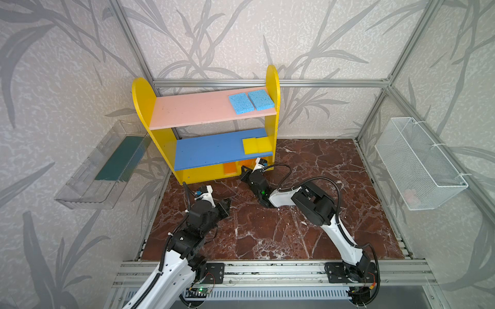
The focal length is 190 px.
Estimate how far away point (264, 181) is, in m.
0.79
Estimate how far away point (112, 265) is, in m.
0.73
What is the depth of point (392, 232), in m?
0.86
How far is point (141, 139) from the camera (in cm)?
72.3
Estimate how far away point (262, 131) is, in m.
1.11
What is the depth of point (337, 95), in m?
1.05
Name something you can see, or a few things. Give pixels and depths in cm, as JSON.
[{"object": "yellow sponge near shelf", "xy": [264, 145], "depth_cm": 97.4}, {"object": "yellow sponge", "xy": [251, 146], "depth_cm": 96.7}]
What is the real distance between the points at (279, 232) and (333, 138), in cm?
72.6
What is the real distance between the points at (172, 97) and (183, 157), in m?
0.30
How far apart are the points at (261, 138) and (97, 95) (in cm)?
68.0
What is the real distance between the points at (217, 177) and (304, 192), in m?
0.54
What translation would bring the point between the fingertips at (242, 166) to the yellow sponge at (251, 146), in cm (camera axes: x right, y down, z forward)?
4.4, -10.0, -2.7
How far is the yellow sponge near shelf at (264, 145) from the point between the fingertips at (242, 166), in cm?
15.9
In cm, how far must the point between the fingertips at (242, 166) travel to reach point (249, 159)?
5.9
